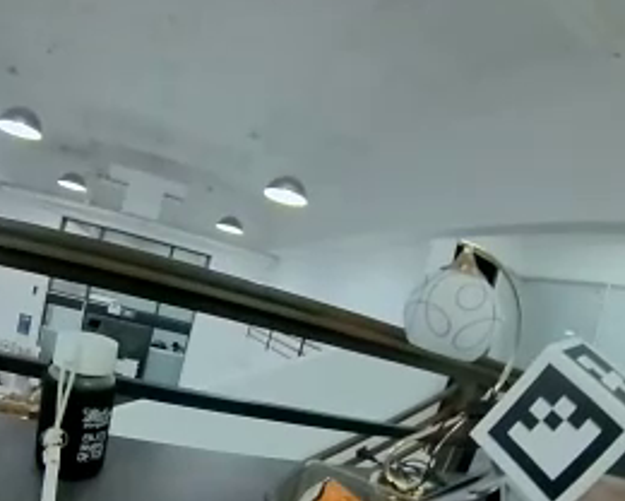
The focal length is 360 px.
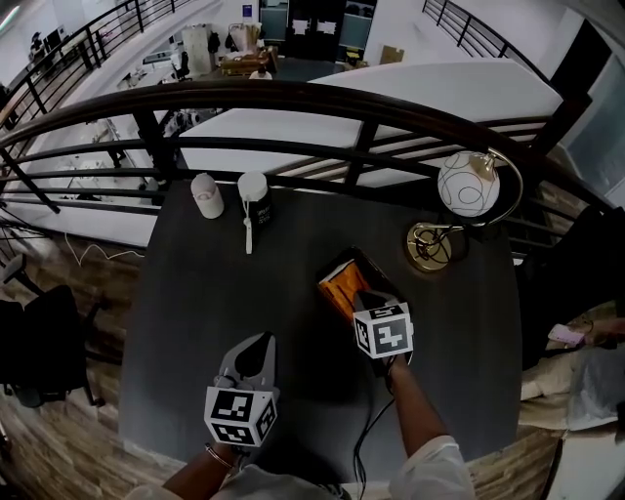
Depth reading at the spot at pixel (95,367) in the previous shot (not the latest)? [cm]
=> approximately 32cm
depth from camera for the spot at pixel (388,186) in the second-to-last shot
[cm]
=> approximately 411cm
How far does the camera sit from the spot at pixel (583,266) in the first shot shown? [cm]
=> approximately 379cm
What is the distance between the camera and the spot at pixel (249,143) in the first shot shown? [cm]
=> approximately 477cm
